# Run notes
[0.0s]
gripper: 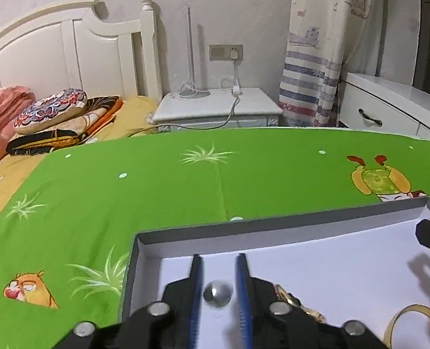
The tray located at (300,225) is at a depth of 182 millimetres.
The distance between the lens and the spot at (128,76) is 1171 millimetres.
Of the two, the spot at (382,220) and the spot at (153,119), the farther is the spot at (153,119).
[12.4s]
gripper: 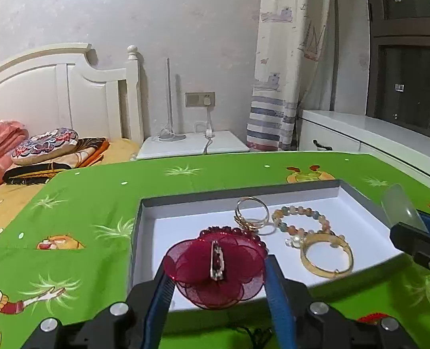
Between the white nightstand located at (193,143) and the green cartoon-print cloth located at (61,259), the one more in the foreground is the green cartoon-print cloth.
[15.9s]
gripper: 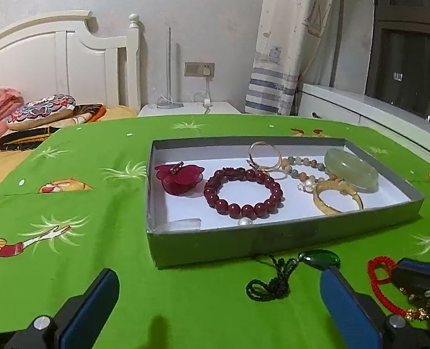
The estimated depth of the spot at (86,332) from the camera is 69 millimetres.
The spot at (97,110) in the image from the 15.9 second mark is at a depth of 1164 millimetres.
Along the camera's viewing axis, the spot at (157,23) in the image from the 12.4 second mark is 1208 millimetres out.
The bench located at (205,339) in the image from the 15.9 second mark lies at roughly 116 millimetres from the camera.
